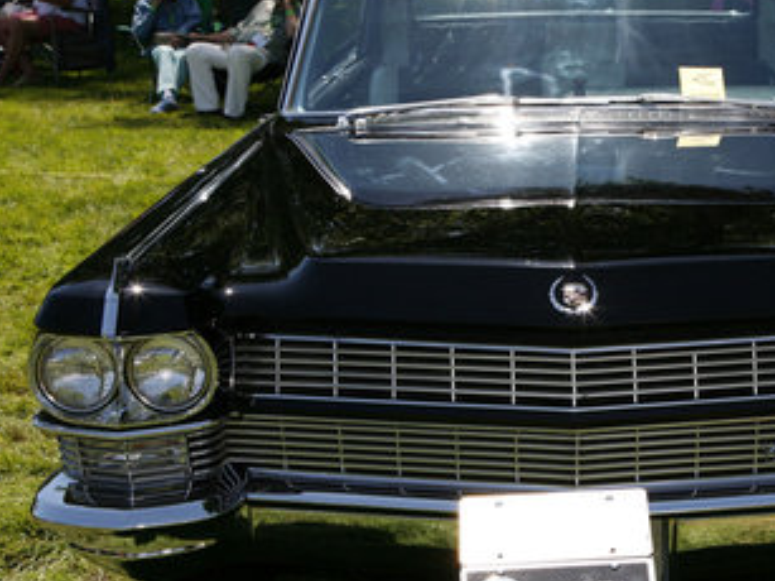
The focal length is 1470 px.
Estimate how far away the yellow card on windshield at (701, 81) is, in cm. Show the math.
Edge pixels: (678, 83), (725, 83)
Real size ≈ 14.1 cm
Apparent size = 725 - 678 = 47 px
Distance = focal length · real size / apparent size = 1470 · 14.1 / 47 = 441.0 cm
